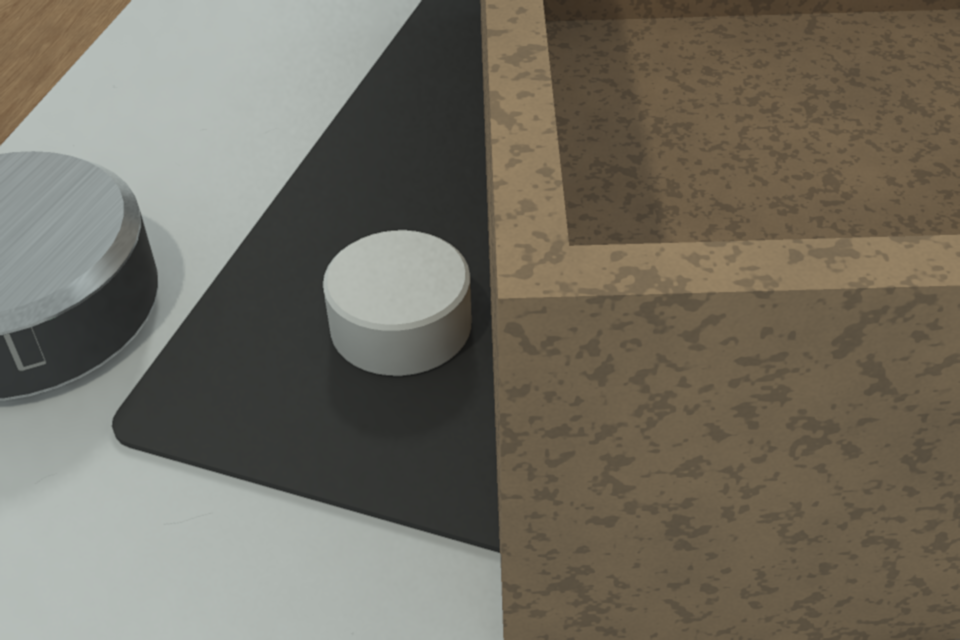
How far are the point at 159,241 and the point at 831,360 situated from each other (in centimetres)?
25.9

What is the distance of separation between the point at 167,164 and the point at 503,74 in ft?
0.71

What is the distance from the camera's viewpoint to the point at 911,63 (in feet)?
1.53

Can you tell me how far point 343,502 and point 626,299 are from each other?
143 millimetres

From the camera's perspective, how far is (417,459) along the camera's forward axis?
33.6cm

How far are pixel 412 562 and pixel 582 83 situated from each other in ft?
0.72

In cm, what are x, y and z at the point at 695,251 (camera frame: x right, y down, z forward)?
(3.9, -1.2, 21.6)

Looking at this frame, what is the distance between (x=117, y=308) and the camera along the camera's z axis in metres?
0.36

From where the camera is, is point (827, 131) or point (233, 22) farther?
point (233, 22)

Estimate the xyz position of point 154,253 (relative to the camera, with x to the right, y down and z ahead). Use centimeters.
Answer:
(-11.0, -2.3, 40.4)

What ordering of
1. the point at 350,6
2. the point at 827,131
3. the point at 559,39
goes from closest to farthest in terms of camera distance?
the point at 827,131 → the point at 559,39 → the point at 350,6

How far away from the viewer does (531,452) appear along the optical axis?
0.781 ft

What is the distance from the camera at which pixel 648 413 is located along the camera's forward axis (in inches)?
9.07

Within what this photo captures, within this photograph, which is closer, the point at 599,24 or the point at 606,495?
the point at 606,495

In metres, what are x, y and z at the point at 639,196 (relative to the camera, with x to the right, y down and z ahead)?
(0.055, -0.043, 0.411)

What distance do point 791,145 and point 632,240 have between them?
8.0cm

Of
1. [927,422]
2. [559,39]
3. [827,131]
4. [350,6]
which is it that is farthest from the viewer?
[350,6]

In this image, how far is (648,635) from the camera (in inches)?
11.35

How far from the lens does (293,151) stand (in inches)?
17.45

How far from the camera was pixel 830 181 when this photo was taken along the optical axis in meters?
0.41

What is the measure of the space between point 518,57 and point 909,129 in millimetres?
228

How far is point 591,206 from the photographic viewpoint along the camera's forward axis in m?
0.41
